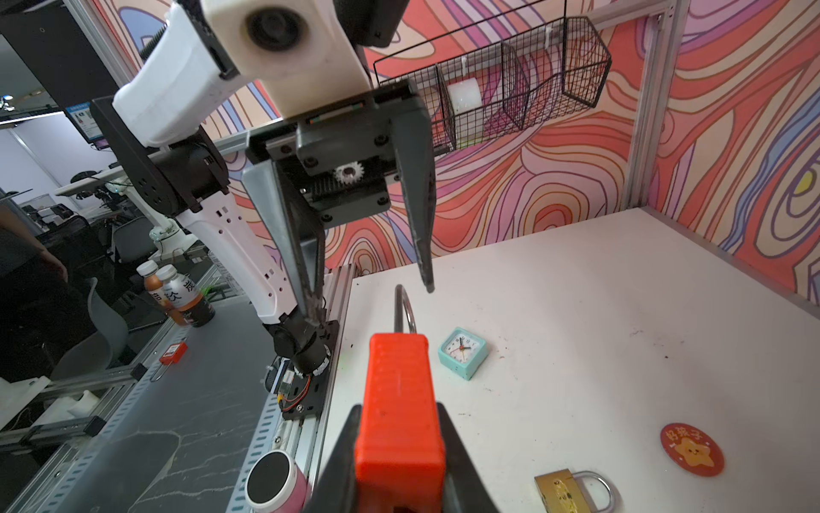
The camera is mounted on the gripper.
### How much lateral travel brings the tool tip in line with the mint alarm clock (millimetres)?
right 115 millimetres

